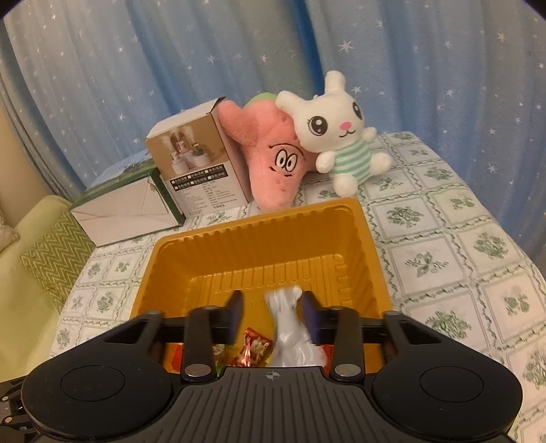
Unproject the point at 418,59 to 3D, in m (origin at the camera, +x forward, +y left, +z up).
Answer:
(0.407, -0.335, 0.404)

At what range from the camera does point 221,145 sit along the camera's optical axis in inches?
15.09

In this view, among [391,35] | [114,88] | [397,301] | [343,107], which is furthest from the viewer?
[114,88]

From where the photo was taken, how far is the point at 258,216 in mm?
299

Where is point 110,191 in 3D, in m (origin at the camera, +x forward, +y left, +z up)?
(0.417, 0.313, 0.086)

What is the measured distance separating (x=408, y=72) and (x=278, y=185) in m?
0.427

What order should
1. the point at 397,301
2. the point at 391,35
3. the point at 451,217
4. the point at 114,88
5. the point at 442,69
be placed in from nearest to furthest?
1. the point at 397,301
2. the point at 451,217
3. the point at 391,35
4. the point at 442,69
5. the point at 114,88

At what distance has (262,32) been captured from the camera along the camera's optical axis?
0.401 meters

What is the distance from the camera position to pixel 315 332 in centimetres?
9.3

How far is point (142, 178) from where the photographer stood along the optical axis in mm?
399

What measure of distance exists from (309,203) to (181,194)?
0.766 feet

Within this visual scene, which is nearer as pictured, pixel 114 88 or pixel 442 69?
pixel 442 69

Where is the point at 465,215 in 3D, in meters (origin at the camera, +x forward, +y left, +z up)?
(0.283, -0.271, 0.028)

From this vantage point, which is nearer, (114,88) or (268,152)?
(268,152)

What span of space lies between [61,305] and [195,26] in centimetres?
122.2

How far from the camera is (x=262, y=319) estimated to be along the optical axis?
0.278 m

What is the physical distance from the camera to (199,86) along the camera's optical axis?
585 millimetres

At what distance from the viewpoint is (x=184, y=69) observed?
55.1 centimetres

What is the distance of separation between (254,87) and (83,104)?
2.330 feet

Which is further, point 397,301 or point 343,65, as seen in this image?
point 343,65

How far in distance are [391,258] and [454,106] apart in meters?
0.489

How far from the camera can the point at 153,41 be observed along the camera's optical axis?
0.527m

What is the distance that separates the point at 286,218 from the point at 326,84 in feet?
0.808
